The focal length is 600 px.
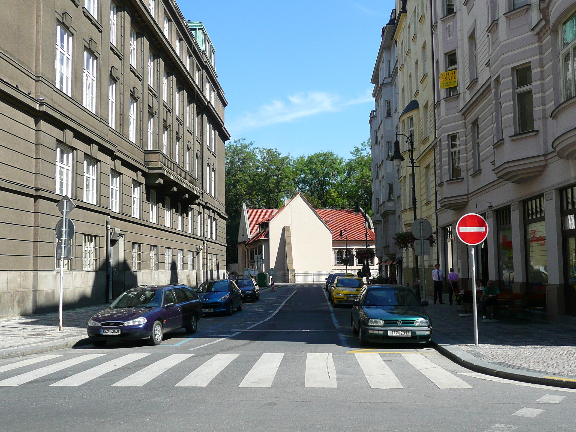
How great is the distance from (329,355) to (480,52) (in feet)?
48.8

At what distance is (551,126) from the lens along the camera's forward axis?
51.1 feet

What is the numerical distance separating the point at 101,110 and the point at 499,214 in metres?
17.5

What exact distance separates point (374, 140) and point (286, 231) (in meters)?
16.7

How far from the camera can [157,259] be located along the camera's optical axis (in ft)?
115

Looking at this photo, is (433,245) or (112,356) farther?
(433,245)

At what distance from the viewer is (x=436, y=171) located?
29026 mm

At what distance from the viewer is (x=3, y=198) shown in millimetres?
18897

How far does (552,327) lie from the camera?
1487cm

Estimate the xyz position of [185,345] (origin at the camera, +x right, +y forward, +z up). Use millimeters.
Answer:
(-2277, 13244, -2870)

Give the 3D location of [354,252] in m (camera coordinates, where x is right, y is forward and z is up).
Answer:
(8.79, 78.68, -4.82)

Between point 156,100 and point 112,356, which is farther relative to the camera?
point 156,100

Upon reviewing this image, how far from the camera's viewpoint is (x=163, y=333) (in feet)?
46.1

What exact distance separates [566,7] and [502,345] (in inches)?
308

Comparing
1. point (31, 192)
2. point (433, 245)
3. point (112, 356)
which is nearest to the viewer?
point (112, 356)

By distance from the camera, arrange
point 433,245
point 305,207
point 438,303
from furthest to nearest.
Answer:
point 305,207 > point 433,245 > point 438,303

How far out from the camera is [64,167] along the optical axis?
23.5 meters

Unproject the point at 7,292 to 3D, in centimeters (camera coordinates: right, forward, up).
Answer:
(-886, 1887, -242)

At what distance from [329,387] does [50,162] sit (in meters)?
17.3

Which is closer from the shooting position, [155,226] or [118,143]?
[118,143]

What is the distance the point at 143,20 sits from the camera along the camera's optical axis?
32819 mm

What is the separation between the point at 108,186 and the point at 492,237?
16915 millimetres

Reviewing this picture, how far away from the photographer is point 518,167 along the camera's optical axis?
16.7m
